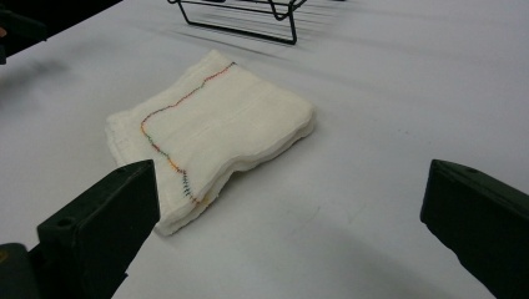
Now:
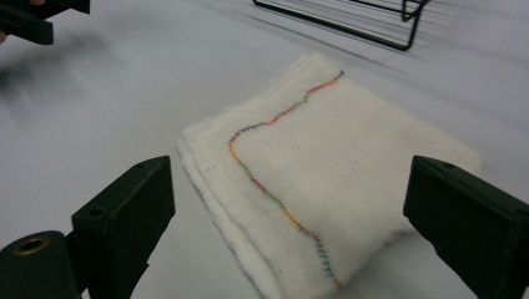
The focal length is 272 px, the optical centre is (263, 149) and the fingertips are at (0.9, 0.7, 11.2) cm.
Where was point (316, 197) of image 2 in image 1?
[191, 147]
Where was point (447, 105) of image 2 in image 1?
[314, 78]
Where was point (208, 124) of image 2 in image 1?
[128, 112]
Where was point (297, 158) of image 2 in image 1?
[186, 125]
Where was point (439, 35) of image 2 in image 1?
[322, 31]
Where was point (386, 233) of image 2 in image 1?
[231, 162]
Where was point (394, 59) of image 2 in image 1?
[285, 51]
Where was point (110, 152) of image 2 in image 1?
[54, 146]
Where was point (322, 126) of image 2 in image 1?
[211, 102]
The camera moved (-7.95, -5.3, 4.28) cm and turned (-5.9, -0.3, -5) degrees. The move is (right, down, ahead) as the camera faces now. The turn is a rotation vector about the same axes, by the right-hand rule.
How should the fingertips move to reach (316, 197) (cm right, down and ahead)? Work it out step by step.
Same point in image 1: (191, 147)
Lens distortion: small
Corrected for the turn = (191, 147) rotated by (5.9, 0.3, 5) degrees = (194, 113)
Disparity in x = 194 - 316 = -122 px
Pixels from centre = 194 - 263 = -69 px
Depth = (focal length × move right - pixels from centre × move ahead) / disparity = (272 × (-7.95) - (-69) × 4.28) / (-122) = (-2162.4 - (-295.32)) / (-122) = -1867.08 / (-122) = 15.3 cm
Right of the camera = (x - centre x) × depth / focal length = (316 - 263) × 15.3 / 272 = 3.0 cm
Down from the camera = (y - centre y) × depth / focal length = (197 - 149) × 15.3 / 272 = 2.7 cm
Offset = (right, down, depth) - fingertips = (3.0, 2.7, 15.3) - (0.9, 0.7, 11.2) = (2.1, 2.0, 4.1) cm
Would closing now pinch that exact spot? no
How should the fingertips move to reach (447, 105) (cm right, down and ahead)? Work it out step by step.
Same point in image 1: (314, 78)
Lens distortion: small
Corrected for the turn = (314, 78) rotated by (5.9, 0.3, 5) degrees = (325, 52)
Disparity in x = 325 - 447 = -122 px
Pixels from centre = 325 - 263 = 62 px
Depth = (focal length × move right - pixels from centre × move ahead) / disparity = (272 × (-7.95) - 62 × 4.28) / (-122) = (-2162.4 - 265.36) / (-122) = -2427.76 / (-122) = 19.9 cm
Right of the camera = (x - centre x) × depth / focal length = (447 - 263) × 19.9 / 272 = 13.5 cm
Down from the camera = (y - centre y) × depth / focal length = (105 - 149) × 19.9 / 272 = -3.2 cm
Offset = (right, down, depth) - fingertips = (13.5, -3.2, 19.9) - (0.9, 0.7, 11.2) = (12.6, -3.9, 8.7) cm
Would closing now pinch that exact spot? no
